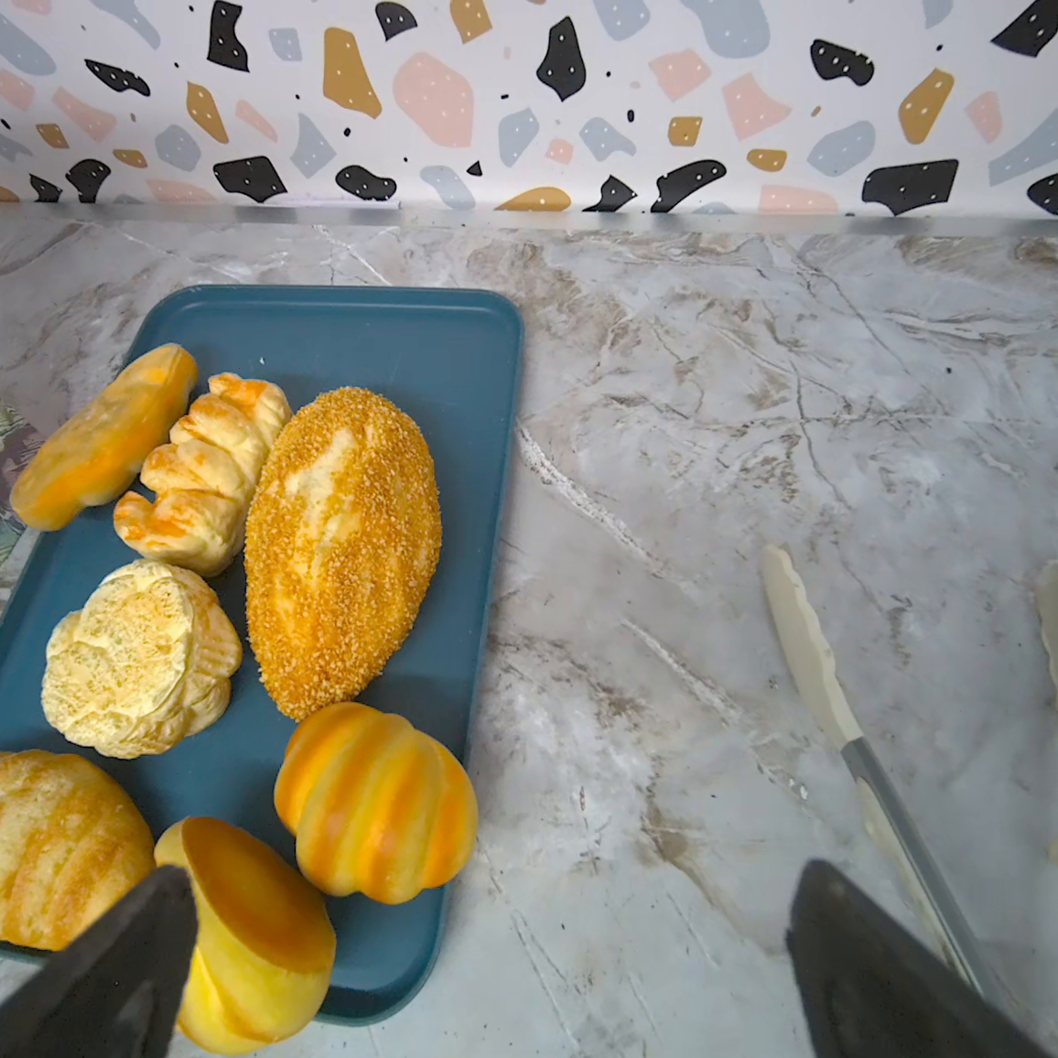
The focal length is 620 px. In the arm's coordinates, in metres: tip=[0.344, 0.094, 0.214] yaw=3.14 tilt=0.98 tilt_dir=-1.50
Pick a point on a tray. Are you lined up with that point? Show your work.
Tray: at (424, 345)
Spot straight below the gripper: (540, 906)
Error right in the picture ~ -0.061 m
Error up in the picture ~ 0.306 m
Picture right, in the arm's axes = (cos(yaw), sin(yaw)) = (cos(3.14), sin(3.14)) = (-1.000, 0.002)
Picture up, in the arm's axes = (-sin(yaw), cos(yaw)) = (-0.002, -1.000)
Move = error right * picture right + error up * picture up = -0.061 * (-1.000, 0.002) + 0.306 * (-0.002, -1.000) = (0.060, -0.306) m
Goal = tip + move = (0.344, 0.094) + (0.060, -0.306) = (0.404, -0.212) m
Distance to move = sqrt(0.060**2 + (-0.306)**2) = 0.312 m
Lined up (within 0.02 m)? 0.312 >= 0.02, so no
